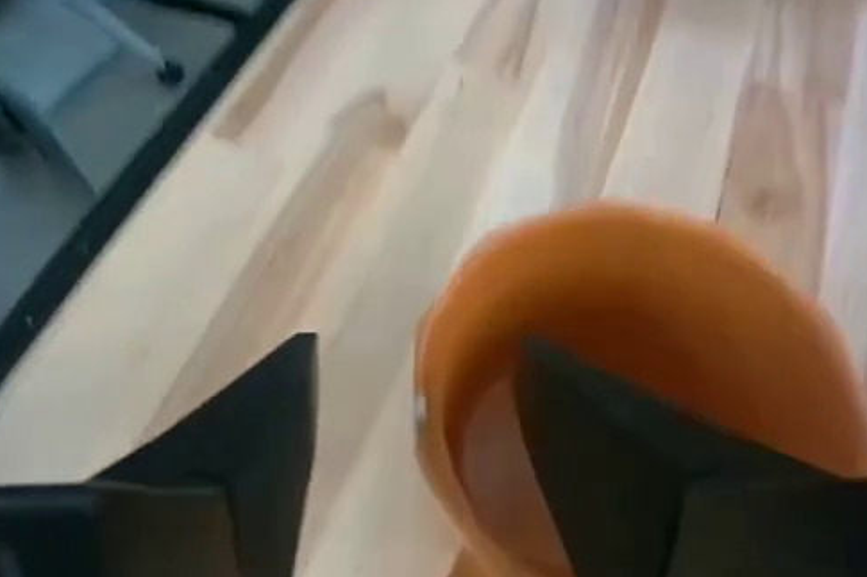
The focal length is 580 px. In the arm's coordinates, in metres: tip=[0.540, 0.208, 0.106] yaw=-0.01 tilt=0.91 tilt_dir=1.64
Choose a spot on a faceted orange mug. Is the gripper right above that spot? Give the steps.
Faceted orange mug: at (621, 281)
Going straight down, the gripper lands at: (430, 373)
Offset right in the image ~ 0.047 m
Offset up in the image ~ 0.026 m
Image right, in the arm's axes = (cos(yaw), sin(yaw)) = (cos(-0.01), sin(-0.01)) = (1.000, -0.010)
Image up, in the arm's axes = (-sin(yaw), cos(yaw)) = (0.010, 1.000)
Move = offset right * image right + offset up * image up = 0.047 * (1.000, -0.010) + 0.026 * (0.010, 1.000) = (0.047, 0.026) m
Goal = tip + move = (0.540, 0.208) + (0.047, 0.026) = (0.587, 0.234) m
Distance to move = sqrt(0.047**2 + 0.026**2) = 0.054 m
Lined up (within 0.02 m)? 0.054 >= 0.02, so no
